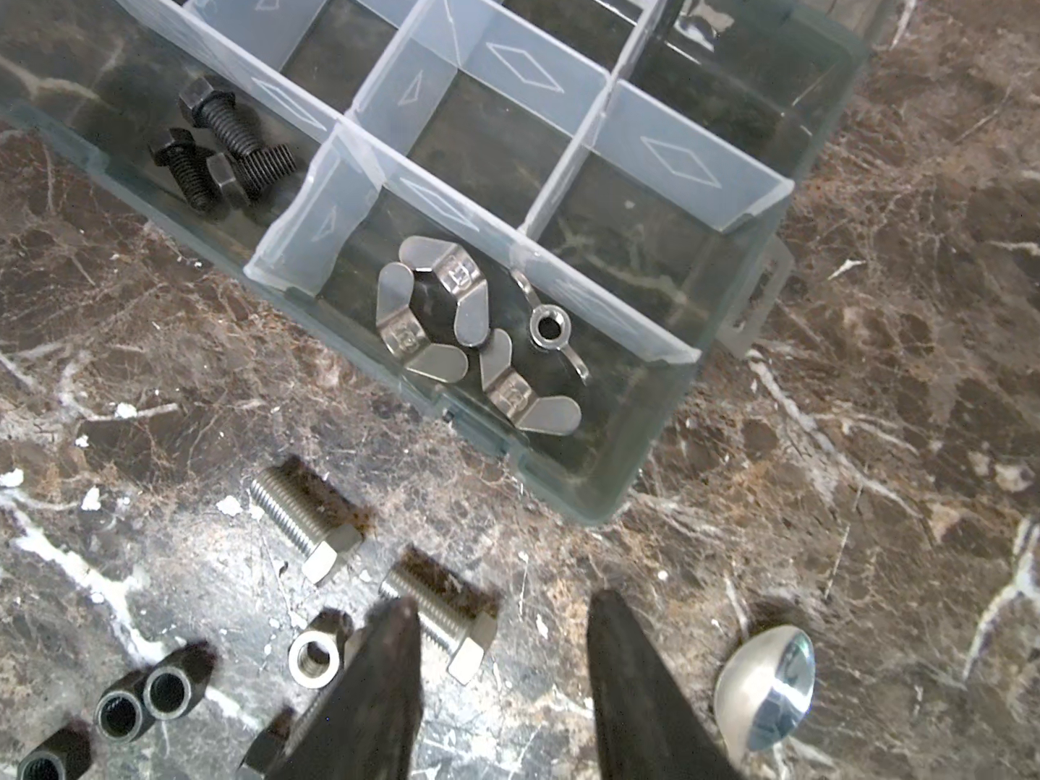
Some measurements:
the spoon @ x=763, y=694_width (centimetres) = 4
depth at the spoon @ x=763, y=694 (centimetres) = 19
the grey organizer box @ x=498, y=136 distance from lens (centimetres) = 23
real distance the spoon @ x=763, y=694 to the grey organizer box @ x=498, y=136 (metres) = 0.25
